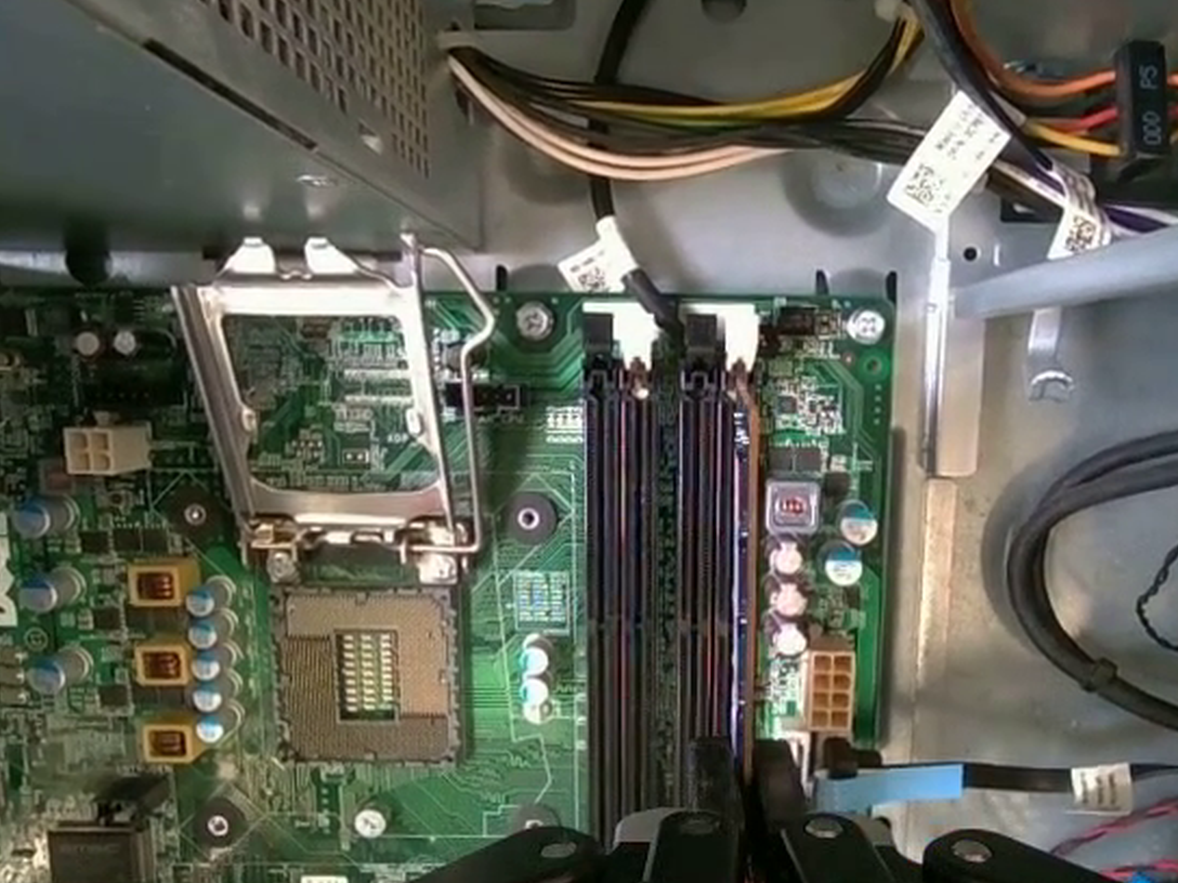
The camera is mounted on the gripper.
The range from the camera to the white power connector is 19 cm.
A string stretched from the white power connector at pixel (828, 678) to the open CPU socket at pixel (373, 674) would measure 10 cm.
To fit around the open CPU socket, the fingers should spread 4 cm.
